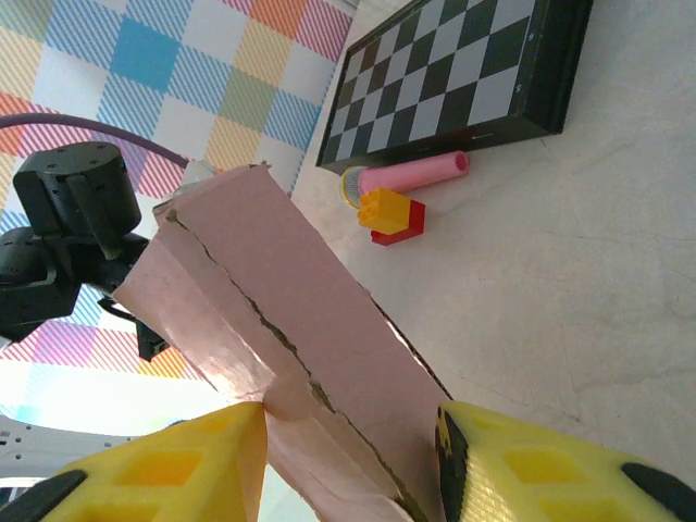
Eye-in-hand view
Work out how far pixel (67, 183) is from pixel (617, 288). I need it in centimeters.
36.3 centimetres
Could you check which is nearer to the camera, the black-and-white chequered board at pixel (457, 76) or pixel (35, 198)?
pixel (35, 198)
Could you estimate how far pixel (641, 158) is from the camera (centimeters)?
26.1 centimetres
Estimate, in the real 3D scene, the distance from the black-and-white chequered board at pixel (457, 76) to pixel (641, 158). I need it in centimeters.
17.2 centimetres
